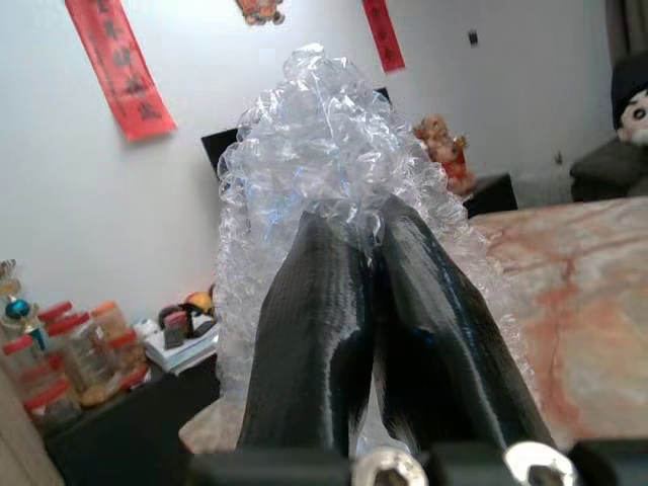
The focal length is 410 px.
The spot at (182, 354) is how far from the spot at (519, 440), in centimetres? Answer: 115.3 centimeters
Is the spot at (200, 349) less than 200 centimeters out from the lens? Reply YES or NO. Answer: YES
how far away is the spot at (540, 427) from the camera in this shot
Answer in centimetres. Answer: 6.5 centimeters
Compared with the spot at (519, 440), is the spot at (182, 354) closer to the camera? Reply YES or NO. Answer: NO
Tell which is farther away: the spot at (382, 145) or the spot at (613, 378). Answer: The spot at (613, 378)
